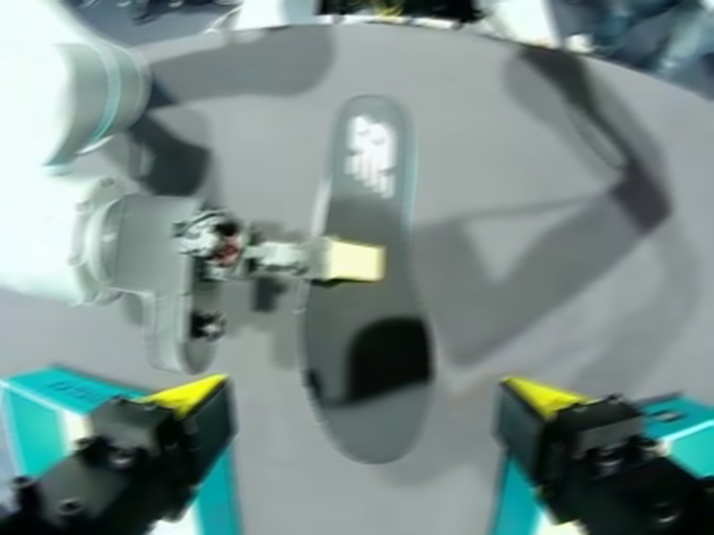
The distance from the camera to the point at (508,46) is 498 millimeters.
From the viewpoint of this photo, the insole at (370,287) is 244 millimeters away.
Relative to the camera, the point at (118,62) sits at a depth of 246 millimeters.
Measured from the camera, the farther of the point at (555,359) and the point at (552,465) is the point at (555,359).
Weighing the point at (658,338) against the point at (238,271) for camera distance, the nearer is the point at (238,271).
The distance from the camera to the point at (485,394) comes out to 472 millimeters.
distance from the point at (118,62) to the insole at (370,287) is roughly 301 millimeters
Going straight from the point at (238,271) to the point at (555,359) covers 457 millimeters.
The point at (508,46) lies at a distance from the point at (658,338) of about 558 millimeters.
